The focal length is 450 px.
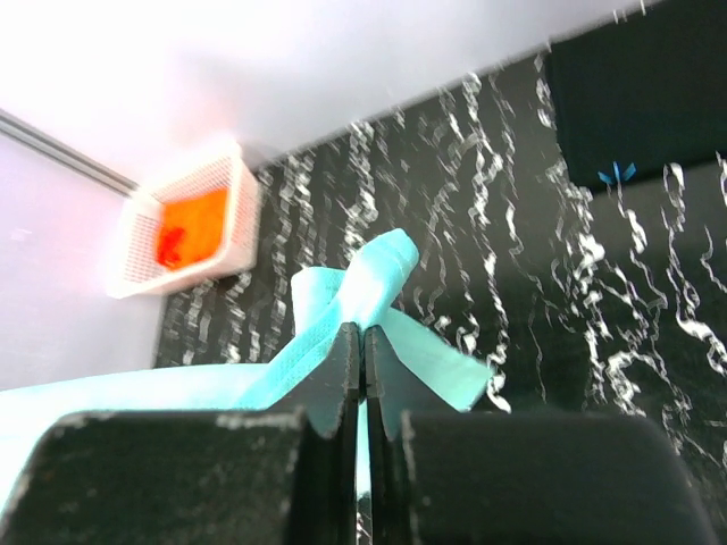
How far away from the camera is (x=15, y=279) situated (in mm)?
781

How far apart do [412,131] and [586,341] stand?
1.472 ft

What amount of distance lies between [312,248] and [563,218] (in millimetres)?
415

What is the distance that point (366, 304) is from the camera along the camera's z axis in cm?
15.2

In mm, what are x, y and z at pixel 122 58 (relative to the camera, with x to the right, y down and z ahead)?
(-386, -344, 691)

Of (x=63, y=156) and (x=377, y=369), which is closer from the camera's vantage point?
(x=377, y=369)

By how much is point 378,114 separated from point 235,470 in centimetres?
84.6

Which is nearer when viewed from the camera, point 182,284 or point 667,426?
point 667,426

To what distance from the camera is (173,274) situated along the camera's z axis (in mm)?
853

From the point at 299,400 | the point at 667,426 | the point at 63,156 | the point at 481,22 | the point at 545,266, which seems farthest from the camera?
the point at 63,156

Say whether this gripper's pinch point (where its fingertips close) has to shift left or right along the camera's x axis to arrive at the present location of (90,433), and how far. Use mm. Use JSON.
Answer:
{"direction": "left", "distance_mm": 19}

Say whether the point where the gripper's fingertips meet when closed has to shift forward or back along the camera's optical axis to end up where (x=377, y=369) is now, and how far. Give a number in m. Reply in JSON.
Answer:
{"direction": "back", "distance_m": 0.047}

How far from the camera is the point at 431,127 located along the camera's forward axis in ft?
2.446

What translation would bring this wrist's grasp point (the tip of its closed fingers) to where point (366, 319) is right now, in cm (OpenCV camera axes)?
(0.1, -0.5, 0.0)

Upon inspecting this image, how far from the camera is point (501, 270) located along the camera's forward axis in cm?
59.6

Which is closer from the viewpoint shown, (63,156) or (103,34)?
(103,34)

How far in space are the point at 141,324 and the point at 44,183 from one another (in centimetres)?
33.4

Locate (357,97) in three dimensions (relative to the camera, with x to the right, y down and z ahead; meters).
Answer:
(-0.019, -0.316, 0.778)

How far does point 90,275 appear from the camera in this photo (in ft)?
2.942

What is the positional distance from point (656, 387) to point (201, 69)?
772mm

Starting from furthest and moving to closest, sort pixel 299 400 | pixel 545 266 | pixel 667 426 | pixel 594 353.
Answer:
pixel 545 266 > pixel 594 353 > pixel 667 426 > pixel 299 400

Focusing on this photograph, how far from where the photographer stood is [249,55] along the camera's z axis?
69.1 centimetres

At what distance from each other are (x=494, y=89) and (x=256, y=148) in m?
0.472

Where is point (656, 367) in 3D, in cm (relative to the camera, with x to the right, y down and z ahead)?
(30.6, 9.6, 46.8)

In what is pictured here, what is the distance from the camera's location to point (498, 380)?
0.549 m

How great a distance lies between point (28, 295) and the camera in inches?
31.24

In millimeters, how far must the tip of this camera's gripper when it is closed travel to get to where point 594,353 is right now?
445
